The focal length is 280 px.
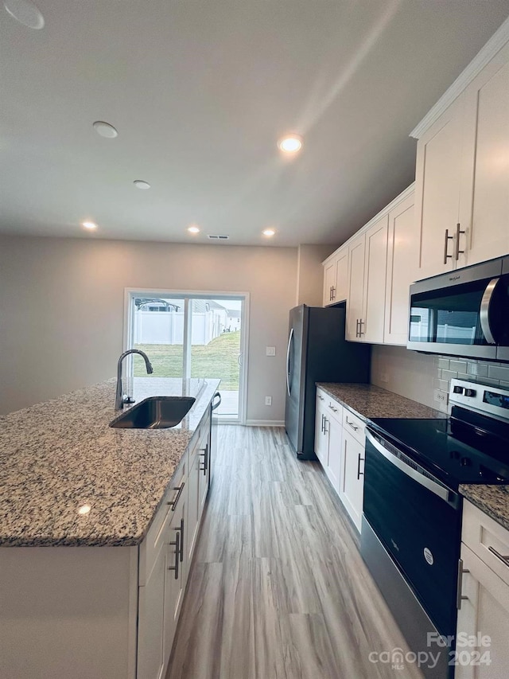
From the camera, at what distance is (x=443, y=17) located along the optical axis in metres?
1.09

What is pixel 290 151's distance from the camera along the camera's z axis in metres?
1.95

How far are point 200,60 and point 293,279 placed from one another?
3019mm

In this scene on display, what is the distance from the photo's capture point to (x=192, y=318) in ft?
14.0

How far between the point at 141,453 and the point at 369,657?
4.42ft

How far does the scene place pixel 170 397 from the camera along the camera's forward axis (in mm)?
2111

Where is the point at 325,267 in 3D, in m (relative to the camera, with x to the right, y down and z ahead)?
(0.97, -0.98, 3.80)

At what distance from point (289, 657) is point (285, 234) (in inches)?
145

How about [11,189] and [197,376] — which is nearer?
[11,189]

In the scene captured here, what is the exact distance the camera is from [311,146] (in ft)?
6.18

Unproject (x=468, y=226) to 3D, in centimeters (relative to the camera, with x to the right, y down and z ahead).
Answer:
(97, -51, 127)

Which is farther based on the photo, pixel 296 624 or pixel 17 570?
pixel 296 624

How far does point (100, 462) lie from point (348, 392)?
2.04m

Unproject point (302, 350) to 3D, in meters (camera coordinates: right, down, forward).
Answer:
(0.53, 0.12, 3.06)

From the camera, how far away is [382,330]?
220cm

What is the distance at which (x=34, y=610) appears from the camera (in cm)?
71

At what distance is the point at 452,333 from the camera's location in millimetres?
1335

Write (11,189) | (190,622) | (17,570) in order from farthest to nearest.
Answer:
(11,189) → (190,622) → (17,570)

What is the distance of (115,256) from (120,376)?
307cm

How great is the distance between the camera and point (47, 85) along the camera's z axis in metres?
1.49

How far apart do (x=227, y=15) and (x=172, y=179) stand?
4.67 feet

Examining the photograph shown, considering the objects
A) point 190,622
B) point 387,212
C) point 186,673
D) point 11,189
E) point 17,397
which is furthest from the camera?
point 17,397

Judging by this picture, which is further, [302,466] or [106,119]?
[302,466]
